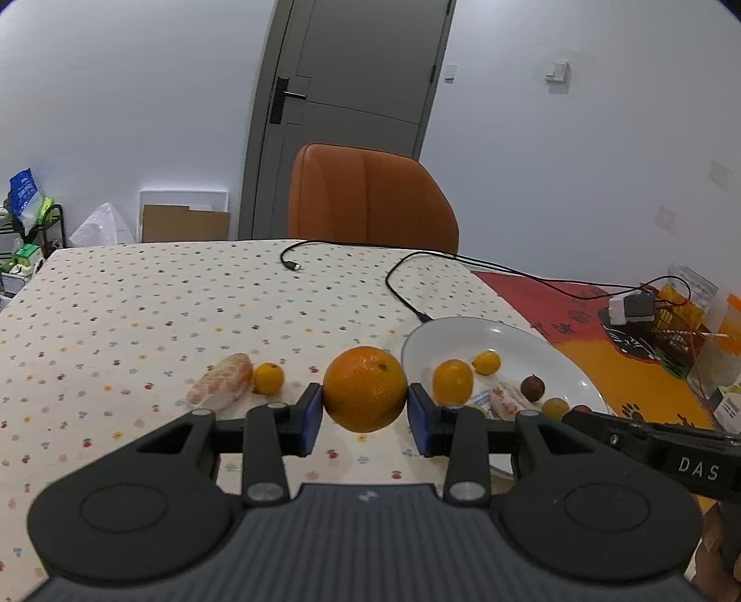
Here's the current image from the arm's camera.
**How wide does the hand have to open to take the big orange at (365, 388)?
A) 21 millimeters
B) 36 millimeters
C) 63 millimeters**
B)

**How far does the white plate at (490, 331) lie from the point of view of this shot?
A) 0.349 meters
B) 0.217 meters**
A)

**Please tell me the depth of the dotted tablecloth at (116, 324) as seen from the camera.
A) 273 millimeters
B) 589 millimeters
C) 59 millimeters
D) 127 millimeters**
A)

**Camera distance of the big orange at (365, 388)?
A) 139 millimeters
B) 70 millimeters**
A)

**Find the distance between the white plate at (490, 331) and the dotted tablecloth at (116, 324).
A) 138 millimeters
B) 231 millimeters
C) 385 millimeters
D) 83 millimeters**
C)

